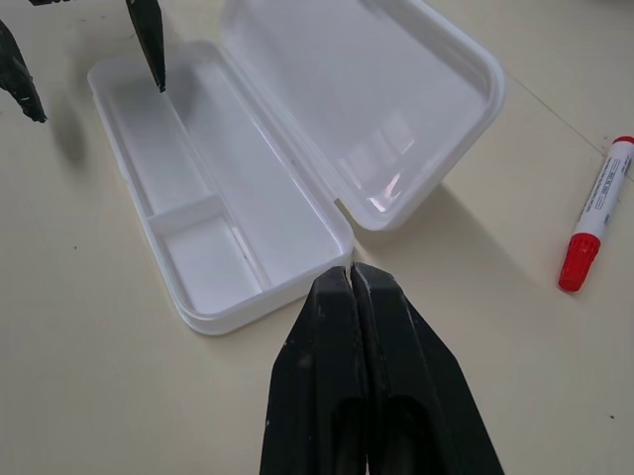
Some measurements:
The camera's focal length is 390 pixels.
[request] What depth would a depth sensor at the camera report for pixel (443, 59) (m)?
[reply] 0.157 metres.
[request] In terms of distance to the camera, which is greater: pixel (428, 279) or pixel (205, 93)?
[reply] Pixel (205, 93).
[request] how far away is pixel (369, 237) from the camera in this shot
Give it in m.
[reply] 0.198 metres.
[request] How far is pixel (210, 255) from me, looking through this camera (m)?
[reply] 0.182 metres.
